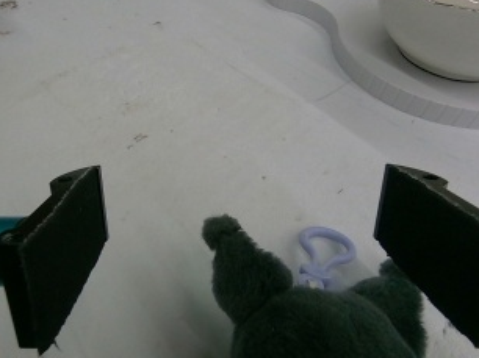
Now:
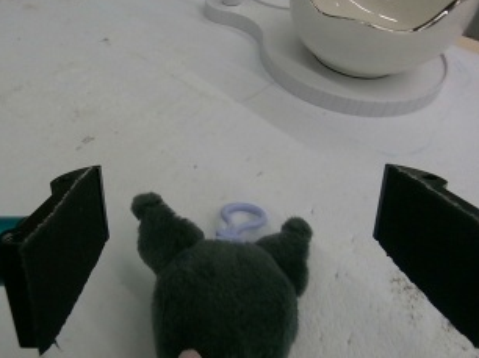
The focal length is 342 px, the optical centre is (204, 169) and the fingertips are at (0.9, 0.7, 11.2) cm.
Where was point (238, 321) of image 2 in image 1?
out of view
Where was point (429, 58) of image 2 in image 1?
out of view
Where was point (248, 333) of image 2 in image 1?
out of view
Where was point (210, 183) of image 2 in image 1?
[282, 199]
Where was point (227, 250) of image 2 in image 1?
[338, 310]
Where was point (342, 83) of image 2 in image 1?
[434, 86]
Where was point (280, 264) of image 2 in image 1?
[396, 326]
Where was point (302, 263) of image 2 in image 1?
[418, 322]
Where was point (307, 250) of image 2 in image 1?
[421, 304]
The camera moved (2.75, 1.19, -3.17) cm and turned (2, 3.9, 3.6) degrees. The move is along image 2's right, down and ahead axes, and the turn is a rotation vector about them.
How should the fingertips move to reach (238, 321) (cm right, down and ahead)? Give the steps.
Match in image 1: out of view, so can't triangulate
Depth ≈ 11.9 cm
Right of the camera = (x − centre x) × depth ÷ focal length = (238 − 204) × 11.9 ÷ 342 = 1.2 cm
Down from the camera = (y − centre y) × depth ÷ focal length = (321 − 169) × 11.9 ÷ 342 = 5.3 cm
Offset = (right, down, depth) − fingertips = (1.2, 5.3, 11.9) − (0.9, 0.7, 11.2) = (0.3, 4.6, 0.7) cm
Would closing now pinch that exact spot? no
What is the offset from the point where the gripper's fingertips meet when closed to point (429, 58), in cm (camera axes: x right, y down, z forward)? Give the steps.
Match in image 1: out of view, so can't triangulate
Depth ≈ 24.9 cm
Right of the camera ≈ 16.6 cm
Down from the camera ≈ -8.2 cm
Offset = (right, down, depth) − fingertips = (16.6, -8.2, 24.9) − (0.9, 0.7, 11.2) = (15.7, -8.9, 13.7) cm
Would closing now pinch that exact spot? no
